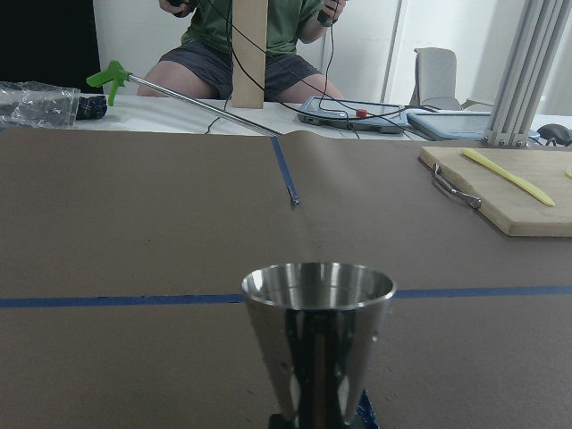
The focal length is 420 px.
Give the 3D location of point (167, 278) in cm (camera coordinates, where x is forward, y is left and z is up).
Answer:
(32.7, 9.3, -4.8)

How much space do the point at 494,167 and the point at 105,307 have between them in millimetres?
492

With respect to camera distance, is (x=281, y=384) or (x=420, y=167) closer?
(x=281, y=384)

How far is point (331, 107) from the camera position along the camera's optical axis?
1.182 metres

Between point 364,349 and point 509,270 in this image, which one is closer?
point 364,349

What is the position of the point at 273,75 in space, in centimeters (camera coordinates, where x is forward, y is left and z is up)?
(148.7, 4.5, 50.6)

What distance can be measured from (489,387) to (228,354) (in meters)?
0.162

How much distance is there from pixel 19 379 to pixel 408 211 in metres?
0.382

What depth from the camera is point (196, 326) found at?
0.282 m

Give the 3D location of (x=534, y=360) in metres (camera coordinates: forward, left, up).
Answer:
(0.277, -0.166, -0.096)

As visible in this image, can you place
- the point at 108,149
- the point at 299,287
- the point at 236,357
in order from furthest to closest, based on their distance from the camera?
the point at 108,149 > the point at 236,357 > the point at 299,287

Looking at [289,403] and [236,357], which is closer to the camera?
[289,403]

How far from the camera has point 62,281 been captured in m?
0.315

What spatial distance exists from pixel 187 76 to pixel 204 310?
120.7 centimetres

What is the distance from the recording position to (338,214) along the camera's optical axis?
1.461 feet

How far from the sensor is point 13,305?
0.945 feet

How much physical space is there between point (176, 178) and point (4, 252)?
0.659ft

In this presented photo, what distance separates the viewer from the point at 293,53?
5.150 feet

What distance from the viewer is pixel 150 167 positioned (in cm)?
52.3

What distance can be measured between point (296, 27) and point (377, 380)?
1.561m

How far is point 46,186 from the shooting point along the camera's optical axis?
1.488 feet

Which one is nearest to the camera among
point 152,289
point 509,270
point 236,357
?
point 236,357

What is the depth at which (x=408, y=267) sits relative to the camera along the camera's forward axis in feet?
1.197
